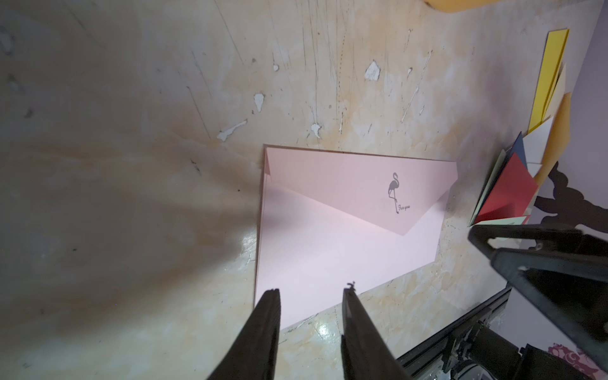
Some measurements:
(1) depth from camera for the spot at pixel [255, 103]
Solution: 0.100 metres
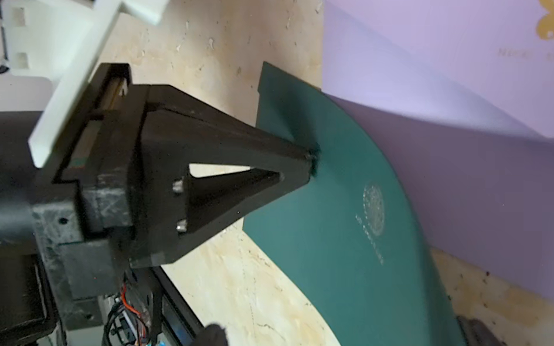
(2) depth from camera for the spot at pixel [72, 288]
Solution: 0.168 metres
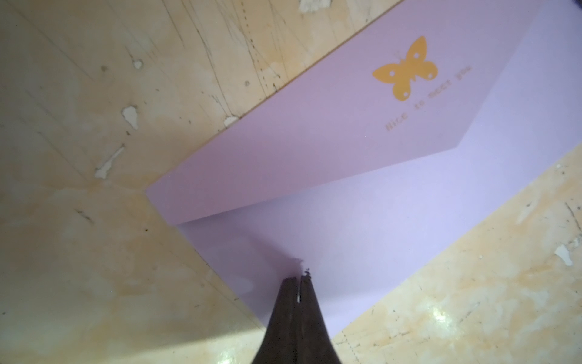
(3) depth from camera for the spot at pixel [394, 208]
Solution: 0.097 metres
